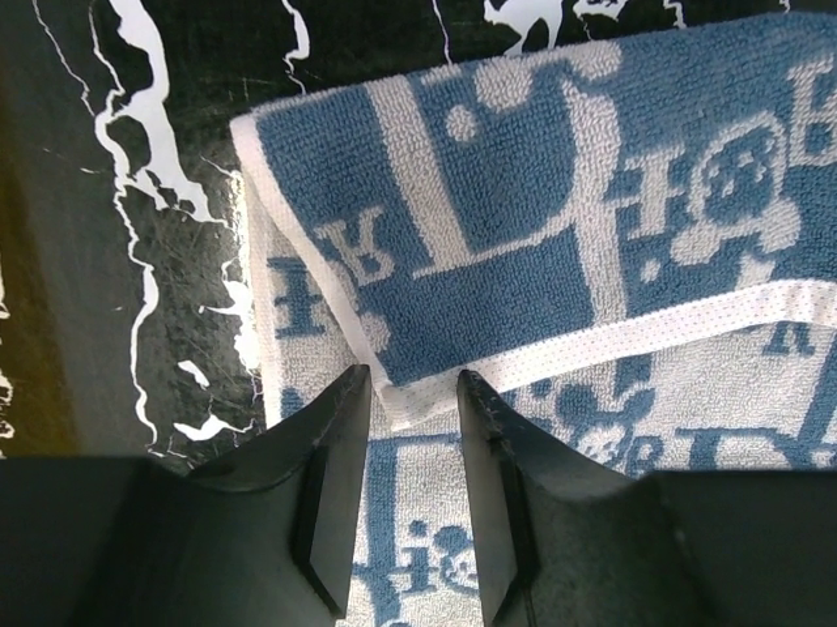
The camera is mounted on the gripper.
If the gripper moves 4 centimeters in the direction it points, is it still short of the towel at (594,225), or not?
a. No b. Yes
a. No

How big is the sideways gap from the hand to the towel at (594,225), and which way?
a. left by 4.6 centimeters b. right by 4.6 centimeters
b. right by 4.6 centimeters

